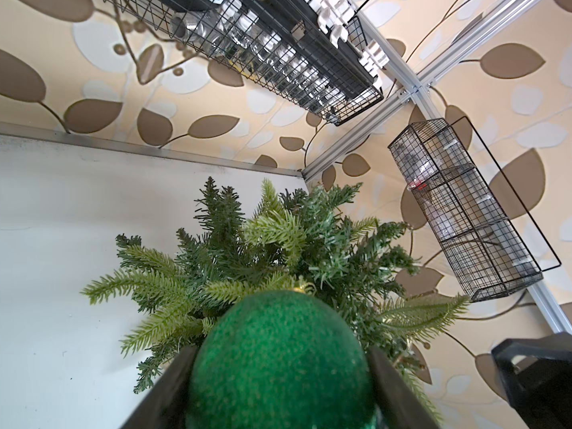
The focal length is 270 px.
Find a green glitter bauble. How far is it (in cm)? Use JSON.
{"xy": [281, 391], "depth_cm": 6.5}
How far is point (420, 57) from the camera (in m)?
0.65
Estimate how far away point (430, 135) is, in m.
0.67
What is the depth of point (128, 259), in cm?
27.4
